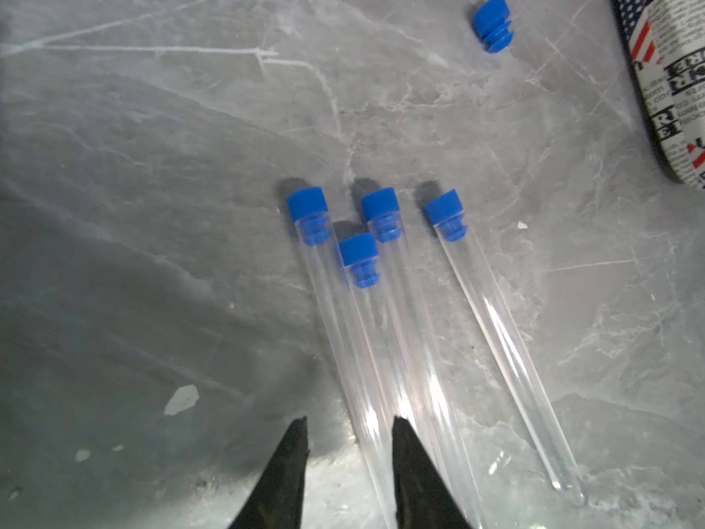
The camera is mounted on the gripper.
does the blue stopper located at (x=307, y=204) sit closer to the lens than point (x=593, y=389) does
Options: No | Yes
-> Yes
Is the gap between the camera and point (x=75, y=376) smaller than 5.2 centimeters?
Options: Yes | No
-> No
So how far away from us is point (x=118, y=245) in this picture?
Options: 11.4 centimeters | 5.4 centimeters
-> 11.4 centimeters
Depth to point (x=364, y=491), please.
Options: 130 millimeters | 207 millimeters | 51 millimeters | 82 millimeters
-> 130 millimeters
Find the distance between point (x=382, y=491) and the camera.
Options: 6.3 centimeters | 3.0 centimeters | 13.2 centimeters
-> 13.2 centimeters
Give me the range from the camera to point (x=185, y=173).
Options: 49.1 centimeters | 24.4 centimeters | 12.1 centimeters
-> 12.1 centimeters
